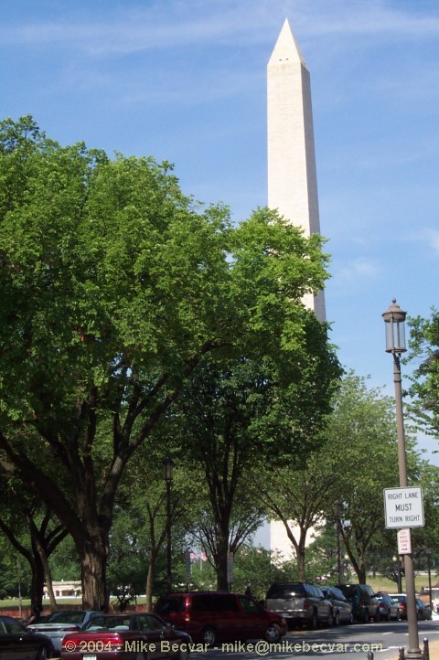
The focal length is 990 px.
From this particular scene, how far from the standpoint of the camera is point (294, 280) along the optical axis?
32.1m

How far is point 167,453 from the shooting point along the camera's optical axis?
135ft

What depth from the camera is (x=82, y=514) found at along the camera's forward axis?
3019cm

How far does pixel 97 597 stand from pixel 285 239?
13.3m

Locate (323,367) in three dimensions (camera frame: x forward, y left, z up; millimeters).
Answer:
(36250, -3816, -1395)

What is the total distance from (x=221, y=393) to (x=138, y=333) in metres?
14.7

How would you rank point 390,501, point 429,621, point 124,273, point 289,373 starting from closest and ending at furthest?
point 390,501, point 124,273, point 289,373, point 429,621

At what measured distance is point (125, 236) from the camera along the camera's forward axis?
27.1 metres

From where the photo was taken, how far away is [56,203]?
82.6ft

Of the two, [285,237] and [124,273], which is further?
[285,237]

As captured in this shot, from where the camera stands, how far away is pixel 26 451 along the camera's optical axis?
121ft

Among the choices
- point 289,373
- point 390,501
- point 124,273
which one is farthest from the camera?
point 289,373

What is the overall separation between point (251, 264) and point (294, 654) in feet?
41.3

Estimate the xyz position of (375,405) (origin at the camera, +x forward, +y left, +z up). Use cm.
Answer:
(5869, -928, -449)

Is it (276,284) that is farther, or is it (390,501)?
(276,284)

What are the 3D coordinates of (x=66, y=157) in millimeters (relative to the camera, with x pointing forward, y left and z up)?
(29828, 4634, 5215)

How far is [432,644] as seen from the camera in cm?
2677

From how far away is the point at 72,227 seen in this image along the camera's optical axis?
86.1 ft

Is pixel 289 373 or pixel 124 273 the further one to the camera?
pixel 289 373

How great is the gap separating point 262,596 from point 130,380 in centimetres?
4718

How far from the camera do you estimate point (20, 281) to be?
2403 cm

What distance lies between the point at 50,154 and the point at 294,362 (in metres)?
11.0

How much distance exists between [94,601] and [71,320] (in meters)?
9.32
